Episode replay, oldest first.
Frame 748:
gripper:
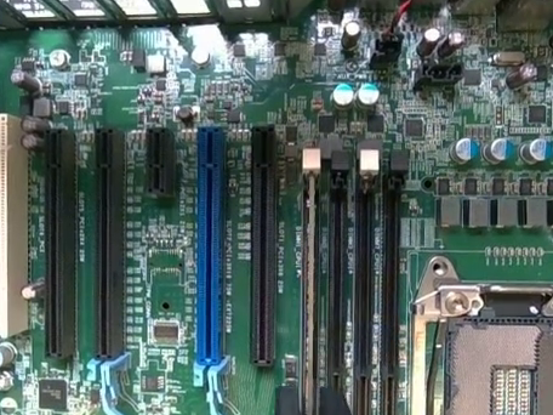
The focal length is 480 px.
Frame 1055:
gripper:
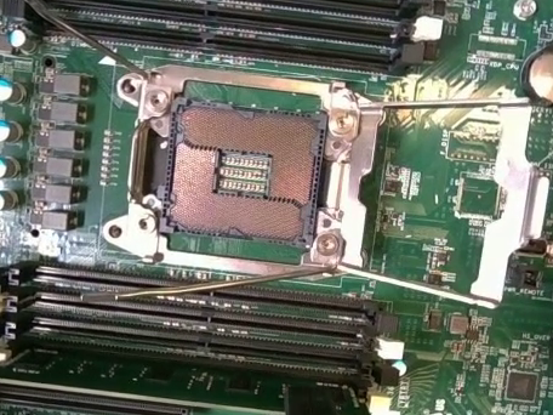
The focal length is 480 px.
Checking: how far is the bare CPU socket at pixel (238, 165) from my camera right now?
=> 185 millimeters
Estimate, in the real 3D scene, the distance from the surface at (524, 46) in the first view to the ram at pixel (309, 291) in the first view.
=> 124 millimeters
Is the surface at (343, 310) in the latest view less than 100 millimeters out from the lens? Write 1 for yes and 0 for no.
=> 0
